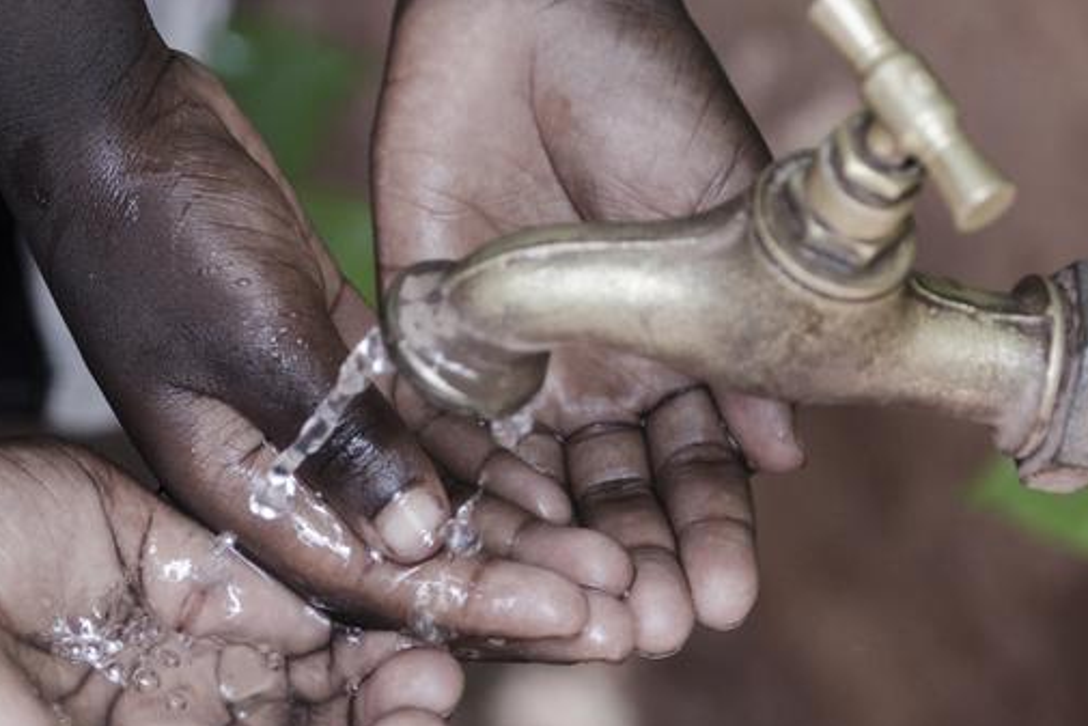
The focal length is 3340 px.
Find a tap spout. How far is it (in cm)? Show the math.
Position in the image: (720, 319)
Opposite edges: (391, 300), (1050, 339)
Span in pixels = √((1050 − 391)² + (339 − 300)²) = 660 px
Actual span ≈ 8.9 cm
Depth = focal length × actual span ÷ span in pixels = 3340 × 8.9 ÷ 660 = 45.0 cm
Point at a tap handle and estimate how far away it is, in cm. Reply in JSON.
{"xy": [912, 104], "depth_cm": 41.8}
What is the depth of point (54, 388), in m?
0.65
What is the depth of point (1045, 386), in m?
0.45
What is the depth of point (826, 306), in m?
0.44
